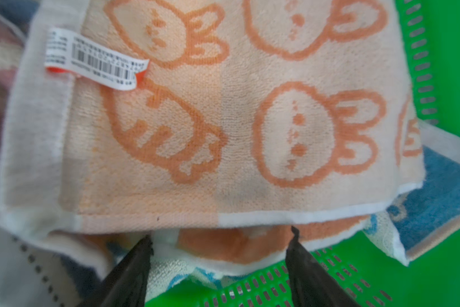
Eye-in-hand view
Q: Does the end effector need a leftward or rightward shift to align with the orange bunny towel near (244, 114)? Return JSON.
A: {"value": "right"}
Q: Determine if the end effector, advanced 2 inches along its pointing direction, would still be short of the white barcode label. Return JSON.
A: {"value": false}
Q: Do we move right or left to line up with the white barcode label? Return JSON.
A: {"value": "left"}
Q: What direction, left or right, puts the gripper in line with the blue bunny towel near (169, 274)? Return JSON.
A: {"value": "left"}
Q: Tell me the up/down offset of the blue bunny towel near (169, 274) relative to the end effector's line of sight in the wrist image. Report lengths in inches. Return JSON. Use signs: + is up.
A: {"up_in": -1.2}
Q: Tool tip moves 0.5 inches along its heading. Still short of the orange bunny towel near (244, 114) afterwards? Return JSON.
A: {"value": true}
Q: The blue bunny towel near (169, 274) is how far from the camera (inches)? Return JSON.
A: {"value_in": 4.5}
